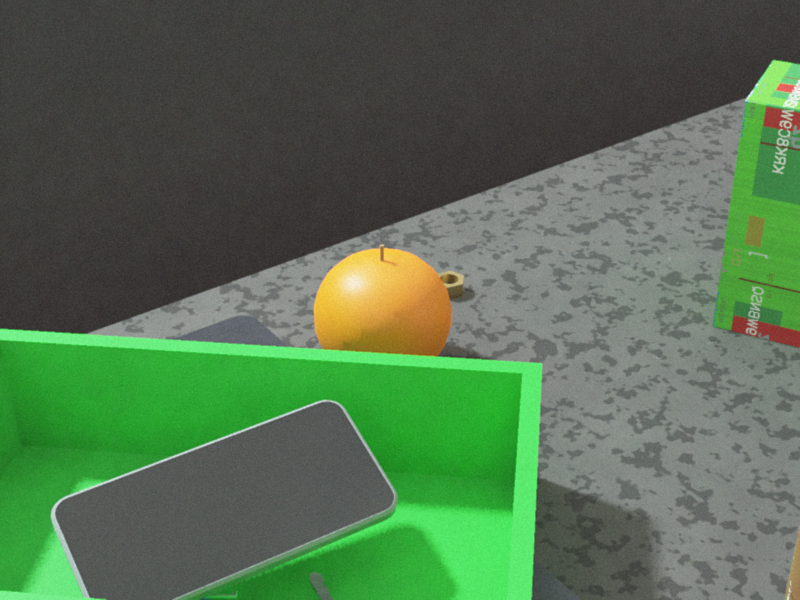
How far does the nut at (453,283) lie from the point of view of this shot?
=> ~883mm
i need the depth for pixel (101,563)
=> ~593mm
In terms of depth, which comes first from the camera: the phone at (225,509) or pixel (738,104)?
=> the phone at (225,509)
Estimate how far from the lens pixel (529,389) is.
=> ~656mm
